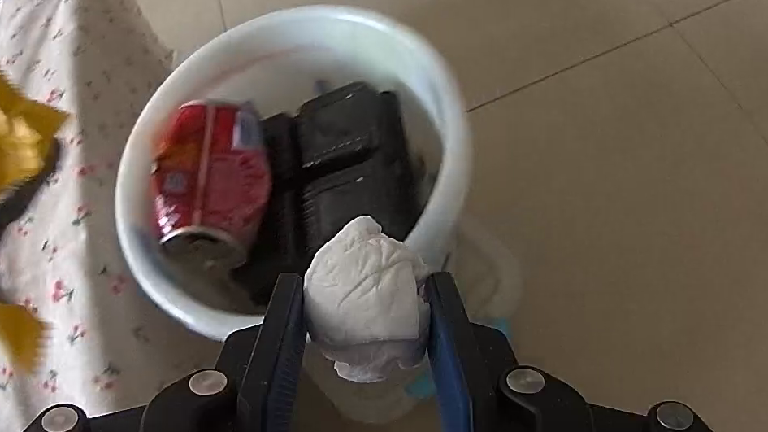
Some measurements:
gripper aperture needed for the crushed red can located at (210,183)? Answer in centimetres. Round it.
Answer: 7 centimetres.
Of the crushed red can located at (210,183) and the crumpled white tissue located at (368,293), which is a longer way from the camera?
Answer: The crushed red can.
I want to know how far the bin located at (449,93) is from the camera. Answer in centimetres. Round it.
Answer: 23 centimetres.
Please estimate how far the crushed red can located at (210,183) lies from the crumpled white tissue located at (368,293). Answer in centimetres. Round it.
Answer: 17 centimetres.
